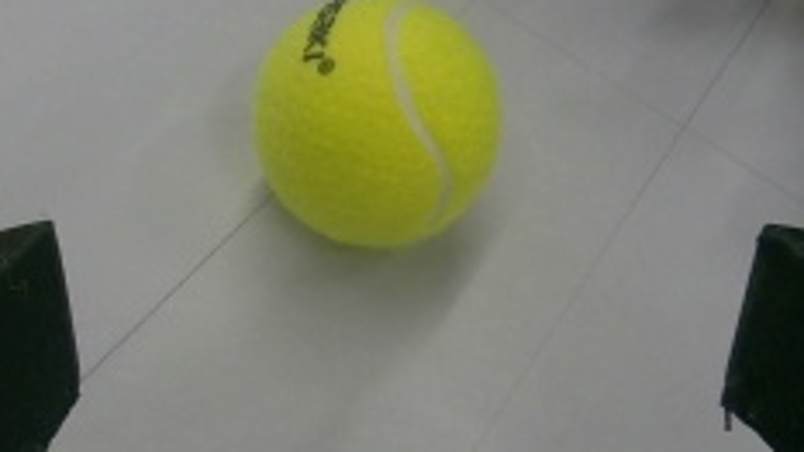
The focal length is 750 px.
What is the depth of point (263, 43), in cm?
25.8
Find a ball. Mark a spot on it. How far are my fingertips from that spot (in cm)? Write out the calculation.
Where the fingertips would meet: pixel (388, 292), depth ≈ 10.8 cm
Ball: pixel (377, 119), depth ≈ 17.5 cm
Forward = object depth − fingertip depth = 17.5 − 10.8 = 6.7 cm
Right of the fingertips ≈ 0.0 cm
Down from the fingertips ≈ -4.3 cm
Distance = √(forward² + right² + down²) = √(6.7² + 0.0² + (-4.3)²) = 8.0 cm
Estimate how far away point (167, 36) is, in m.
0.252
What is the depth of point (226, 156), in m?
0.233
